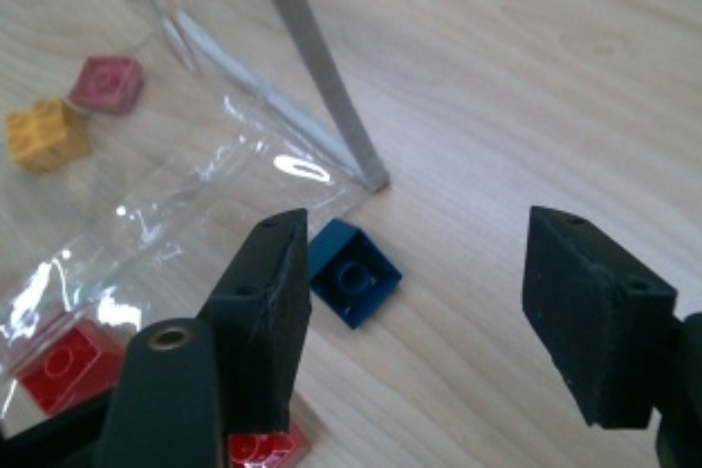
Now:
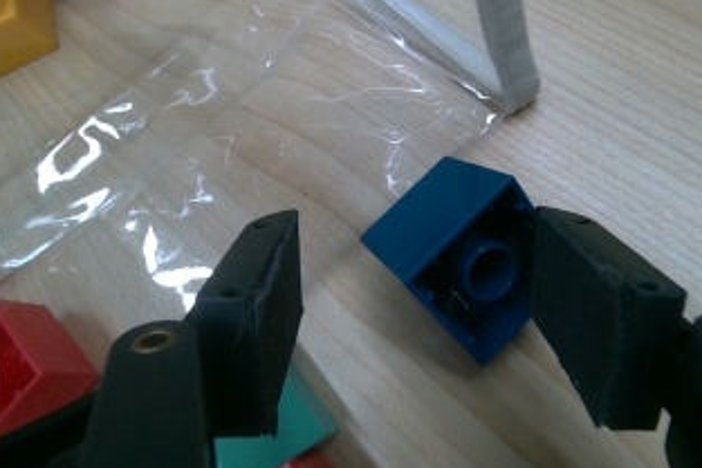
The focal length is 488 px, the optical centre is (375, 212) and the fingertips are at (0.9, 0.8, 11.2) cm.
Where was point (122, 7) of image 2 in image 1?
[136, 127]
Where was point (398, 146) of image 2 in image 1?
[313, 210]
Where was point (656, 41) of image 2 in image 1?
[455, 147]
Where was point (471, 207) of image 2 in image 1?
[338, 244]
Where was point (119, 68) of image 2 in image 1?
[135, 168]
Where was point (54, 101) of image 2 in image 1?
[90, 190]
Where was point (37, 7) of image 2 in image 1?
[78, 129]
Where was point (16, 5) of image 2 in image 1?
[66, 129]
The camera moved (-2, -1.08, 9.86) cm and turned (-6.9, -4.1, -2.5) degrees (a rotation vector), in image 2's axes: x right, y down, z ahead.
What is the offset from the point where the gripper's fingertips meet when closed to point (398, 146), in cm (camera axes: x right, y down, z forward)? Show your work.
In image 1: (313, 210)
Lens distortion: small
With the camera's turn undone = (313, 210) rotated by (6.9, 4.1, 2.5) degrees = (349, 149)
Shift in x = 349 − 398 = -49 px
Pixels from centre = 349 − 375 = -26 px
Depth = (focal length × move right − pixels from centre × move ahead) / shift = (488 × (-2) − (-26) × 9.86) / (-49) = (-976 − (-256.36)) / (-49) = -719.64 / (-49) = 14.7 cm
Right of the camera = (x − centre x) × depth / focal length = (398 − 375) × 14.7 / 488 = 0.7 cm
Down from the camera = (y − centre y) × depth / focal length = (146 − 212) × 14.7 / 488 = -2.0 cm
From the fingertips = (right, down, depth) − fingertips = (0.7, -2.0, 14.7) − (0.9, 0.8, 11.2) = (-0.2, -2.8, 3.5) cm
Between the fingers? no
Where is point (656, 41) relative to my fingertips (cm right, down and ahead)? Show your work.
In image 1: (455, 147)
Lens distortion: small
With the camera's turn undone = (455, 147) rotated by (6.9, 4.1, 2.5) degrees = (498, 89)
Shift in x = 498 − 656 = -158 px
Pixels from centre = 498 − 375 = 123 px
Depth = (focal length × move right − pixels from centre × move ahead) / shift = (488 × (-2) − 123 × 9.86) / (-158) = (-976 − 1212.78) / (-158) = -2188.78 / (-158) = 13.9 cm
Right of the camera = (x − centre x) × depth / focal length = (656 − 375) × 13.9 / 488 = 8.0 cm
Down from the camera = (y − centre y) × depth / focal length = (41 − 212) × 13.9 / 488 = -4.9 cm
From the fingertips = (right, down, depth) − fingertips = (8.0, -4.9, 13.9) − (0.9, 0.8, 11.2) = (7.1, -5.7, 2.7) cm
Between the fingers? no
